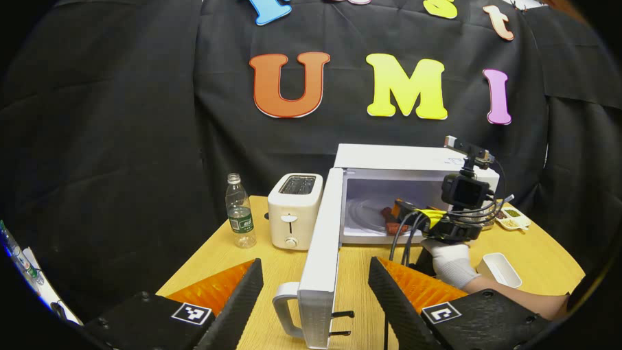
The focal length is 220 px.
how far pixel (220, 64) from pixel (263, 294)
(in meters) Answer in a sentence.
The 3D distance between pixel (220, 64) and pixel (263, 294) comes to 0.936 m.
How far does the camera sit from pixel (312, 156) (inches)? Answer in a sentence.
Measured from the camera, pixel (312, 156) is 34.5 in away.
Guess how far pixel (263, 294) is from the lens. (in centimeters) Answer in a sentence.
The camera is separated from pixel (263, 294) by 40.0 cm.
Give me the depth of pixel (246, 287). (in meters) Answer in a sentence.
From the lens, pixel (246, 287) is about 0.110 m away.
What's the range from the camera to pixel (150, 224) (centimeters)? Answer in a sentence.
From the lens, pixel (150, 224) is about 69.8 cm away.
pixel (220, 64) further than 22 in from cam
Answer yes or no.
yes
